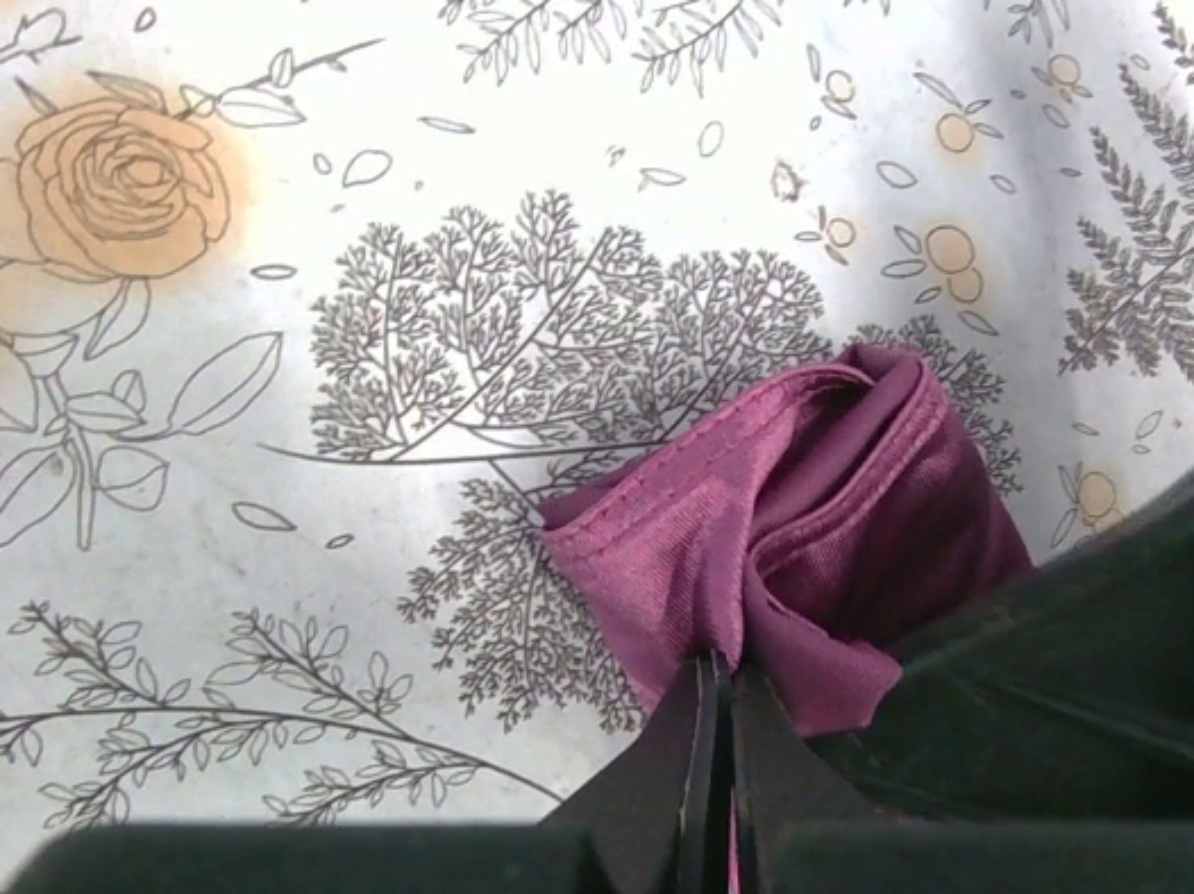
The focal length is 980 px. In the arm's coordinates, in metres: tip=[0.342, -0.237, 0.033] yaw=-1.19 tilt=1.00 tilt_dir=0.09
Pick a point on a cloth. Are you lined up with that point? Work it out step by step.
Cloth: at (804, 527)
Spot straight below the gripper: (677, 666)
Gap right in the picture ≈ 0.010 m
Gap up in the picture ≈ 0.022 m
Picture right, in the arm's axes = (cos(yaw), sin(yaw)) = (cos(-1.19), sin(-1.19)) = (0.372, -0.928)
Picture up, in the arm's axes = (-sin(yaw), cos(yaw)) = (0.928, 0.372)
Move = gap right × picture right + gap up × picture up = 0.010 × (0.372, -0.928) + 0.022 × (0.928, 0.372) = (0.024, -0.001) m
New position = tip + move = (0.342, -0.237) + (0.024, -0.001) = (0.366, -0.238) m
Length of the move = √(0.024² + (-0.001)²) = 0.024 m
Lined up (within 0.02 m)? 0.024 ≥ 0.02, so no
